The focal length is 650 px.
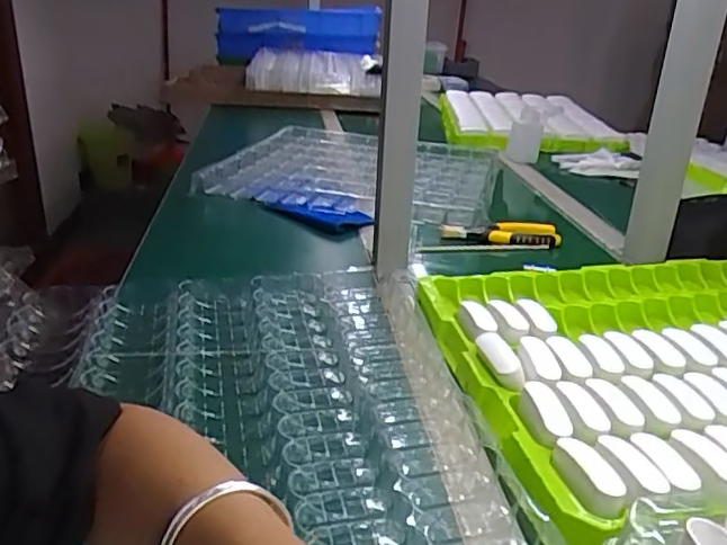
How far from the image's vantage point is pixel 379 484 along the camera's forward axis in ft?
1.53

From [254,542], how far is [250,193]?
33.35 inches

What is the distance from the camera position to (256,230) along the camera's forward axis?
1.01 metres

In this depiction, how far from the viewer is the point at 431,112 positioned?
79.53 inches

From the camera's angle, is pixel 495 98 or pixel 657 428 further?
pixel 495 98

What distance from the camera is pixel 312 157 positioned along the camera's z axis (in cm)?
123.9

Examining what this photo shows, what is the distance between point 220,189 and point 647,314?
669 mm

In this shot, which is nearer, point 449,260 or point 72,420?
point 72,420

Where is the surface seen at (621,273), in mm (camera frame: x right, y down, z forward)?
(310, 1, 786)

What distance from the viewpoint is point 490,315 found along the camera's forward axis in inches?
25.36

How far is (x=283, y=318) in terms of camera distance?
0.68 metres

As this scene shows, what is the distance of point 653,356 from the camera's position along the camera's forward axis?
1.945 ft

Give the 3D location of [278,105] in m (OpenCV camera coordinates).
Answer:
(-0.229, -0.451, 1.763)

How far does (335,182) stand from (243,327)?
17.09 inches

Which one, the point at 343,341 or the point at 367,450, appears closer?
the point at 367,450

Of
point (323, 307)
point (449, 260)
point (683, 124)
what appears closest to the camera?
point (323, 307)

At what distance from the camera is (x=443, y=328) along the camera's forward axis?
0.66 m

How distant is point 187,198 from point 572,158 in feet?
2.56

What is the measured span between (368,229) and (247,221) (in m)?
0.21

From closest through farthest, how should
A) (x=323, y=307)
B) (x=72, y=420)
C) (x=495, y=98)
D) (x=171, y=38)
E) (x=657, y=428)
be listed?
1. (x=72, y=420)
2. (x=657, y=428)
3. (x=323, y=307)
4. (x=495, y=98)
5. (x=171, y=38)

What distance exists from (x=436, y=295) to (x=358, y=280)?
93 mm

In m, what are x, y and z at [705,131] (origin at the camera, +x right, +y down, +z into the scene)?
(0.971, -0.402, 1.859)

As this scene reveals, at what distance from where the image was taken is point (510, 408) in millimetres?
531
